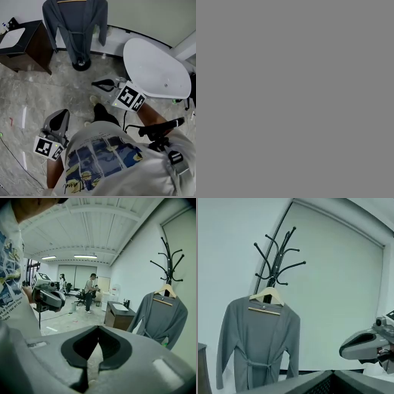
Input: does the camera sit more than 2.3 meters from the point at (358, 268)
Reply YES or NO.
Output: NO
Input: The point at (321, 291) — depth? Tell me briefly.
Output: Its depth is about 1.25 meters.
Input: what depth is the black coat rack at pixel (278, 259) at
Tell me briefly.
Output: Looks like 0.83 meters.
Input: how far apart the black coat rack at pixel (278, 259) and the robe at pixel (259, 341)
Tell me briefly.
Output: That's roughly 0.55 meters.
